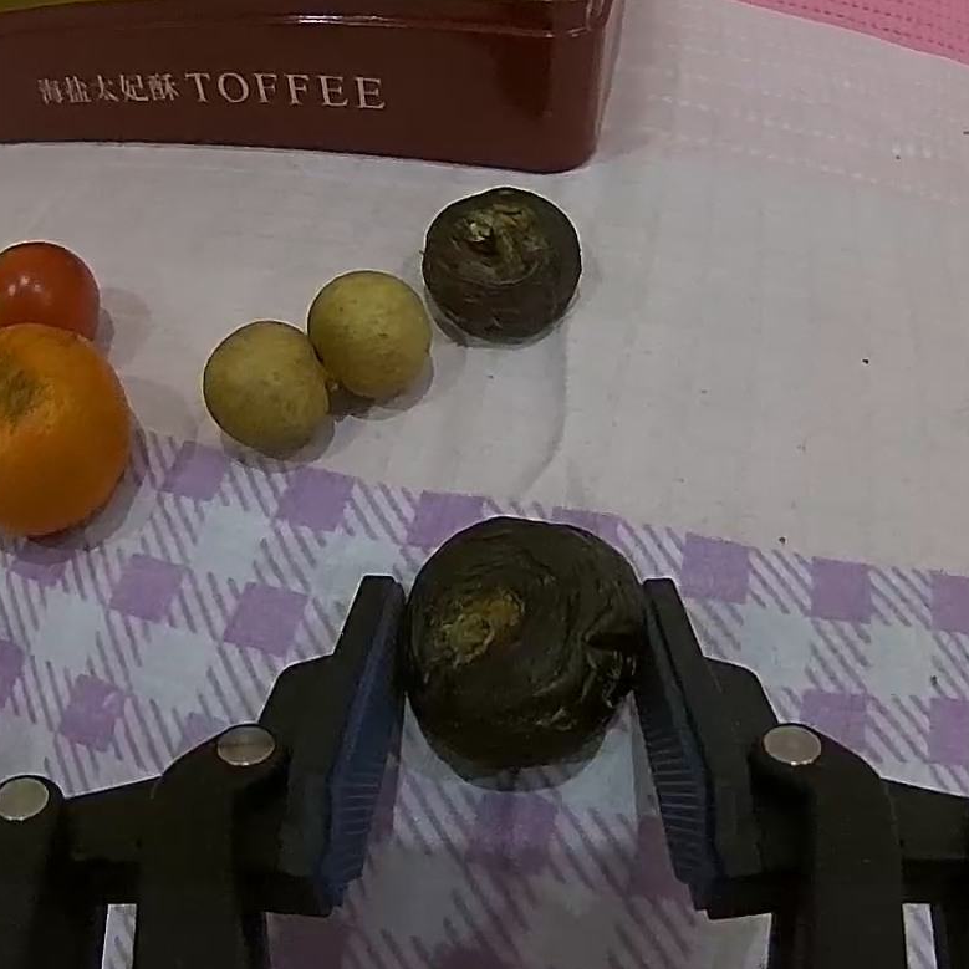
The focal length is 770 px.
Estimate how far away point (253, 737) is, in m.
0.077
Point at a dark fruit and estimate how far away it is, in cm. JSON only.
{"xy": [519, 662], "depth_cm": 9.5}
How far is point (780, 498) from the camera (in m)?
0.141
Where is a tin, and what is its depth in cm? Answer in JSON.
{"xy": [274, 97], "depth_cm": 19.1}
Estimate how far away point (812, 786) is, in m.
0.068
